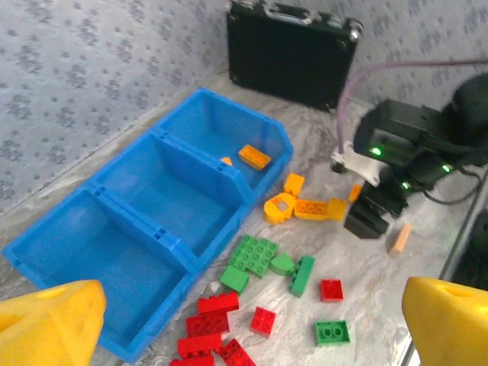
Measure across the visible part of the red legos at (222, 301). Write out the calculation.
Actual size ≈ 6.4 cm
Edge pixels: (198, 304), (239, 300)
Size in the image = √((239 − 198)² + (304 − 300)²) = 41 px
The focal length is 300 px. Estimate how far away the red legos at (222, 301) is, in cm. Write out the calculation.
Distance from the camera = focal length × actual size / size in the image = 300 × 6.4 / 41 = 46.8 cm
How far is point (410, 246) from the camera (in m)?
0.550
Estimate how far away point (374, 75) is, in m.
0.790
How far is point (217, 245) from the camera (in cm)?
49.1
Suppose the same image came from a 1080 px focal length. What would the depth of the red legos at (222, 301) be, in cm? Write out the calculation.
Distance from the camera = focal length × actual size / size in the image = 1080 × 6.4 / 41 = 168.6 cm
